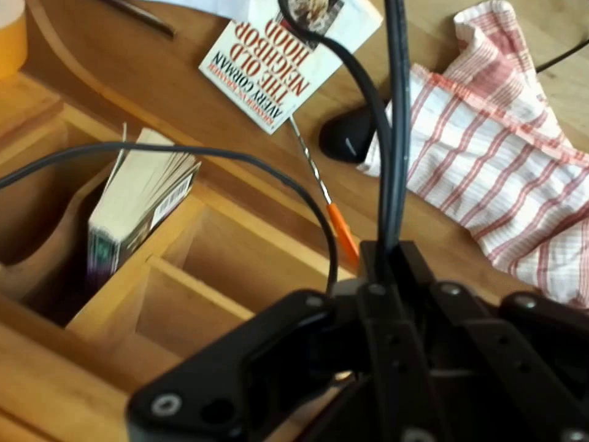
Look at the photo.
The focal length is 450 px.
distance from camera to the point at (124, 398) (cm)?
Depth: 25.7 cm.
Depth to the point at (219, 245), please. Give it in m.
I'd say 0.458 m.
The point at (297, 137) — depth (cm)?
I'd estimate 53.1 cm.
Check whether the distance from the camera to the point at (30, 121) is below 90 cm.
Yes.
